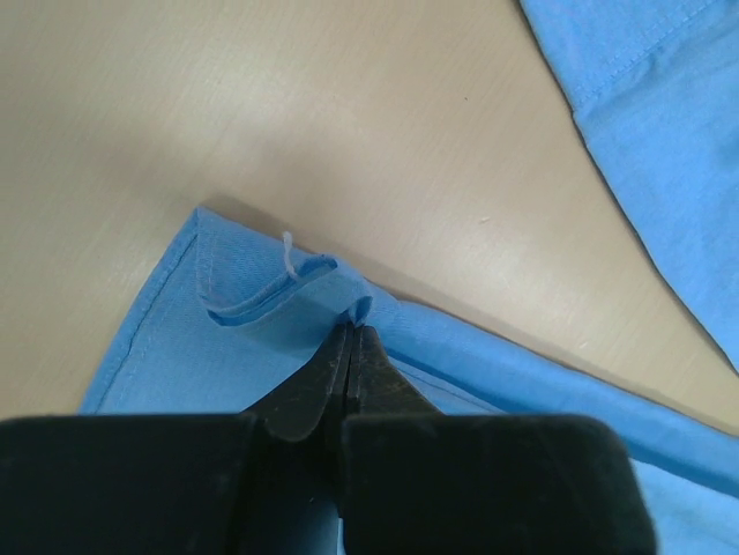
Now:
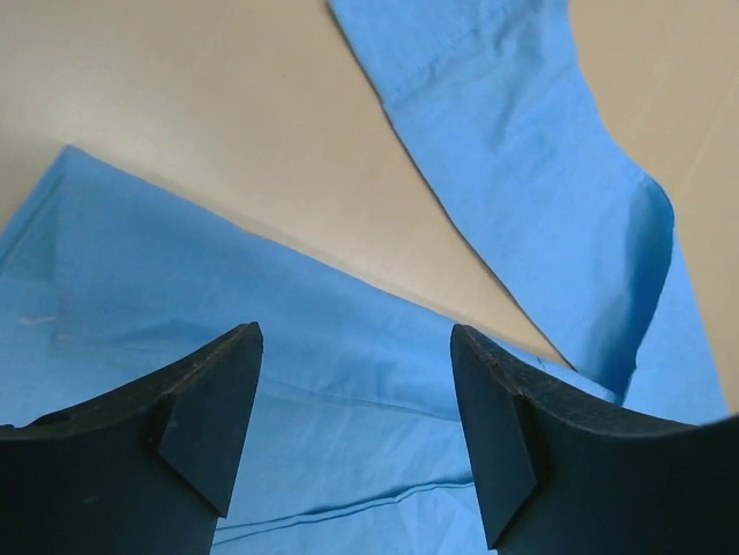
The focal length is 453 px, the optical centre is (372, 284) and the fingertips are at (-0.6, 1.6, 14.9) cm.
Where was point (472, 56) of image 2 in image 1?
[719, 36]
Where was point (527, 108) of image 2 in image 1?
out of view
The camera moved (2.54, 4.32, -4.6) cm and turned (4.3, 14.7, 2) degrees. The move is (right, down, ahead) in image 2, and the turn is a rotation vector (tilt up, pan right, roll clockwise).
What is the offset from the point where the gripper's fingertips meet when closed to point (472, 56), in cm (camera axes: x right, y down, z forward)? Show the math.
Match in image 1: (719, 36)
Lens distortion: small
With the camera's turn undone = (719, 36) rotated by (-4.3, -14.7, -2) degrees = (548, 100)
Disparity in x = 548 − 472 = 76 px
Pixels from centre = 548 − 372 = 176 px
Depth = (focal length × move right − pixels from centre × move ahead) ÷ disparity = (453 × 2.54 − 176 × (-4.6)) ÷ 76 = (1150.62 − (-809.6)) ÷ 76 = 1960.22 ÷ 76 = 25.8 cm
Right of the camera ≈ 5.8 cm
Down from the camera ≈ -13.1 cm
From the fingertips = (right, down, depth) − fingertips = (5.8, -13.1, 25.8) − (-0.6, 1.6, 14.9) = (6.4, -14.7, 10.9) cm
Between the fingers? no
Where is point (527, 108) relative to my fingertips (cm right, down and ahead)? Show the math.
Match in image 1: out of view, so can't triangulate
Depth by eye ≈ 28.3 cm
Right of the camera = (x − centre x) × depth ÷ focal length = (527 − 372) × 28.3 ÷ 453 = 9.7 cm
Down from the camera = (y − centre y) × depth ÷ focal length = (108 − 284) × 28.3 ÷ 453 = -11.0 cm
From the fingertips = (right, down, depth) − fingertips = (9.7, -11.0, 28.3) − (-0.6, 1.6, 14.9) = (10.3, -12.6, 13.4) cm
Between the fingers? no
